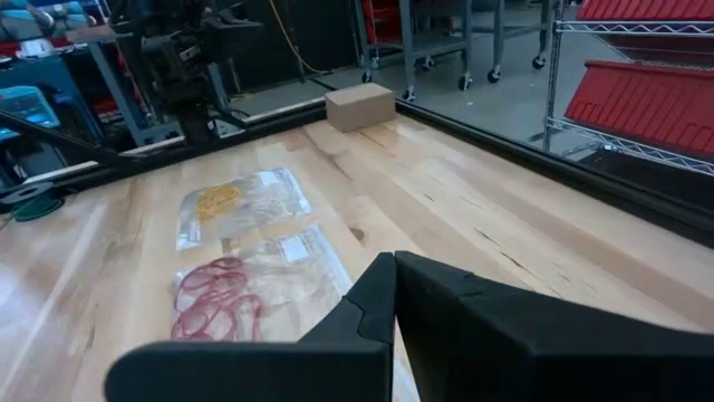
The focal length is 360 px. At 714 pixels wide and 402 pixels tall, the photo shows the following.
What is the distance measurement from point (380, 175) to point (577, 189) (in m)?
0.222

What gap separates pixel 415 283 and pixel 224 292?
285mm

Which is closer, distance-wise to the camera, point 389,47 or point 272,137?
point 272,137

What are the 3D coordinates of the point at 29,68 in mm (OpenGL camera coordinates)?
(-2195, 896, -2391)

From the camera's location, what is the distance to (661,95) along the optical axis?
106.7 centimetres

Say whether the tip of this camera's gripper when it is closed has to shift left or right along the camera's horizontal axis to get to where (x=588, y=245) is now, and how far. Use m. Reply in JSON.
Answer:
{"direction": "right", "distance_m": 0.184}

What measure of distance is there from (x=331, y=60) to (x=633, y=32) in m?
3.369

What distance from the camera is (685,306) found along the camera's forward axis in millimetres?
240

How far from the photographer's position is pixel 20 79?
239.8 centimetres

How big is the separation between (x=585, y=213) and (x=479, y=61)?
3.705 meters

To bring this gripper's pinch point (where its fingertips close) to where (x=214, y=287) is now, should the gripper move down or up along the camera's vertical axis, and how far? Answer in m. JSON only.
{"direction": "down", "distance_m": 0.060}

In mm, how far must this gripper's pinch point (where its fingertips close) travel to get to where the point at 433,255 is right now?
224

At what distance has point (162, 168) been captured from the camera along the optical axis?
630 mm

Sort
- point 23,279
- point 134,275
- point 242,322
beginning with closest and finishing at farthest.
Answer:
point 242,322 < point 134,275 < point 23,279

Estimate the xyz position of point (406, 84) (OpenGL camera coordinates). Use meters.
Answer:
(0.433, 1.073, -3.268)

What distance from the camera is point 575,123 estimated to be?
132.2cm

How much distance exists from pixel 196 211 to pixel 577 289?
0.426m

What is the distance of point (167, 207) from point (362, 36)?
3592mm

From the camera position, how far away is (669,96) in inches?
41.20

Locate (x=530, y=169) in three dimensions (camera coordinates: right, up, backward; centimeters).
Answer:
(20.3, 4.0, -42.6)

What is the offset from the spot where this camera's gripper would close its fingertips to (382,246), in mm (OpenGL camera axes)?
(12, -23, -238)

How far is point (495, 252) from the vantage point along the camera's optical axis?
31.4 centimetres

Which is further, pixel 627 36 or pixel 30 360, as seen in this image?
pixel 627 36

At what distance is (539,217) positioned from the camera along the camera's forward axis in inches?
13.59

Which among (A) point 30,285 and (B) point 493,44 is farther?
(B) point 493,44

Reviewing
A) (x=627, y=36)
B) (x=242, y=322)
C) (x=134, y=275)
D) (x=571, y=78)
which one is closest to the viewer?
(x=242, y=322)

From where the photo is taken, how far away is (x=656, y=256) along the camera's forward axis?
0.282 m
